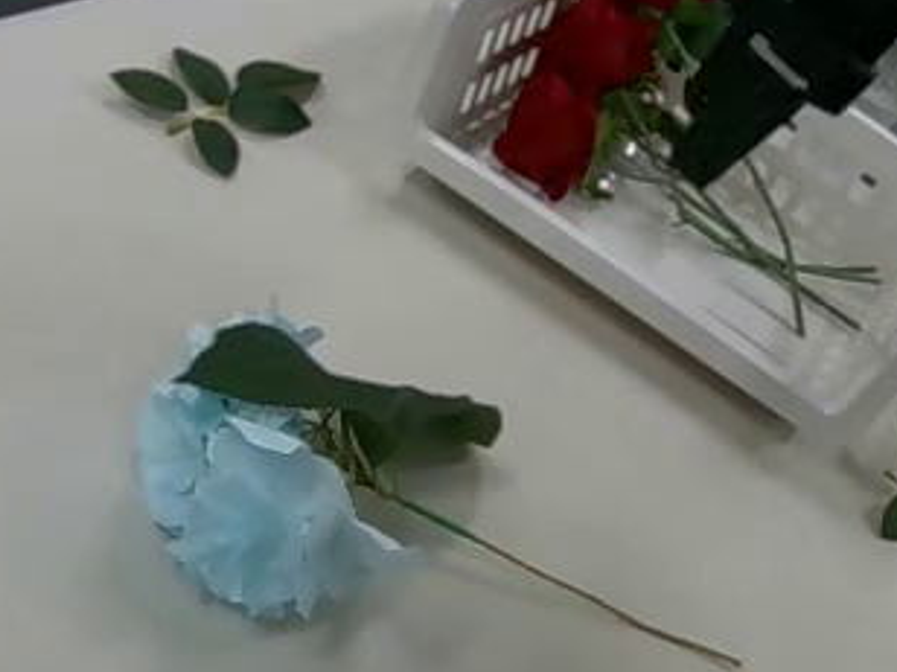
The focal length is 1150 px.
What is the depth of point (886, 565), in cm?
69.7
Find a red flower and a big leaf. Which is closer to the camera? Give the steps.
Red flower: pixel (546, 132), depth ≈ 75.4 cm
Big leaf: pixel (263, 365), depth ≈ 46.7 cm
Depths: 46.7 < 75.4
Closer: big leaf
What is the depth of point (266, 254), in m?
0.64
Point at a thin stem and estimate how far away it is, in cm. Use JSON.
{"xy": [415, 507], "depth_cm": 55.2}
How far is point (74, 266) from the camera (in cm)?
56.8
